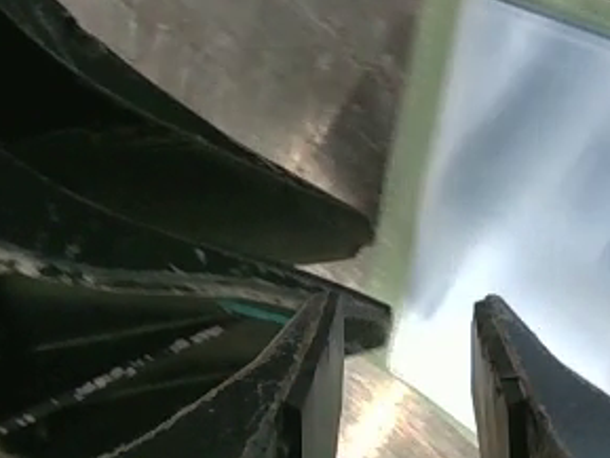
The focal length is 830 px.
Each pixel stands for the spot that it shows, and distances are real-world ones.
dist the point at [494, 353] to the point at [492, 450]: 1.4 cm.
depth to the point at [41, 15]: 15.9 cm.
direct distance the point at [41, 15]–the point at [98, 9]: 11.5 cm.
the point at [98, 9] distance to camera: 26.9 cm.
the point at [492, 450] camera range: 11.5 cm.
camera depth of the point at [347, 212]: 19.6 cm.
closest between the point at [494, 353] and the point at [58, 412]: The point at [494, 353].
